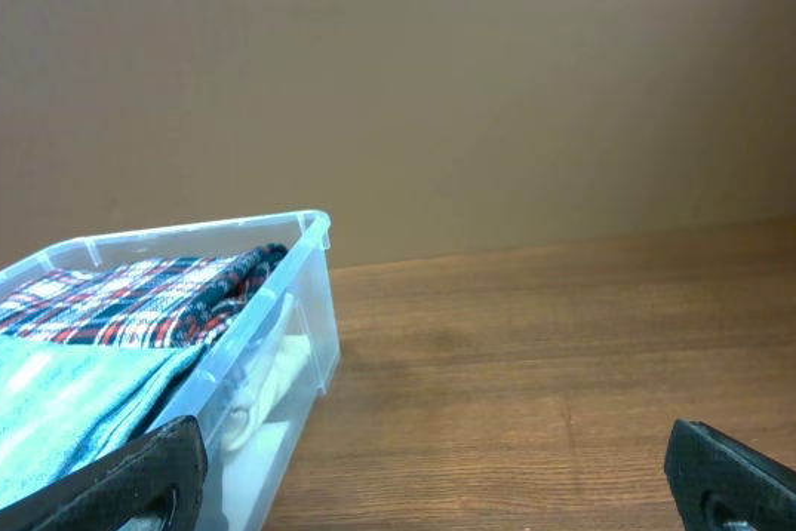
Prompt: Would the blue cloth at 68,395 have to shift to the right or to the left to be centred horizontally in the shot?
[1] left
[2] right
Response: 2

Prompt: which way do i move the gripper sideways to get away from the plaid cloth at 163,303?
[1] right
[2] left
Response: 1

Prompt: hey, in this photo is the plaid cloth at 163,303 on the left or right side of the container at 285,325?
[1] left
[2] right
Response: 1

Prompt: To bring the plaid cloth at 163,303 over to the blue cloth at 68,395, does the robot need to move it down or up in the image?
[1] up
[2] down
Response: 2

